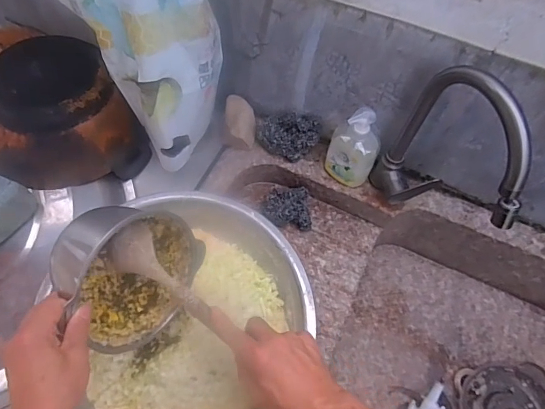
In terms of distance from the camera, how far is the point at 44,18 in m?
0.97

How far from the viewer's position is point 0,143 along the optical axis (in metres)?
0.73

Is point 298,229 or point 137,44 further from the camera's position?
point 298,229

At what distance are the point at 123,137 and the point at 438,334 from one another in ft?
2.48

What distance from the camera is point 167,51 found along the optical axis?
586 mm

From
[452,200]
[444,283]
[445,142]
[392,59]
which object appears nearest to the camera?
[392,59]

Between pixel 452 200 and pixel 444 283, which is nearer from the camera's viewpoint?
pixel 452 200

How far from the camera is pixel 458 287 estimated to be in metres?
0.96

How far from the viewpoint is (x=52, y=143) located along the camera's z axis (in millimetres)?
737

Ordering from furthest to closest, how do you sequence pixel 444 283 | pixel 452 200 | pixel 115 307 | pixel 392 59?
1. pixel 444 283
2. pixel 452 200
3. pixel 392 59
4. pixel 115 307

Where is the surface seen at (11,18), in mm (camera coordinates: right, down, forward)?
(-700, -498, 1072)

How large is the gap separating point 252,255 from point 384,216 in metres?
0.28

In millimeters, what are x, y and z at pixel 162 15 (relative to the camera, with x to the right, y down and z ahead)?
(-146, -249, 543)

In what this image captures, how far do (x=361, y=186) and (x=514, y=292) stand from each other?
0.41 metres

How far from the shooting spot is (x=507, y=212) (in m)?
0.55

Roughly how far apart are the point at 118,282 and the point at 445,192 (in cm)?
62.1

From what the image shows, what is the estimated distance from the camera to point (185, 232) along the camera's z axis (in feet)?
1.80

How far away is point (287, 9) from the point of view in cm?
64.3

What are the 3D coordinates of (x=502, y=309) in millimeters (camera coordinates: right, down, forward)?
(484, 221, 947)

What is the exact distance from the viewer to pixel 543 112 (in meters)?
0.61

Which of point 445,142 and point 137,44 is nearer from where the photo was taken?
point 137,44

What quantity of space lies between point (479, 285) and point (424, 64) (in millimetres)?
557

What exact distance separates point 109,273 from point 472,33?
0.58m
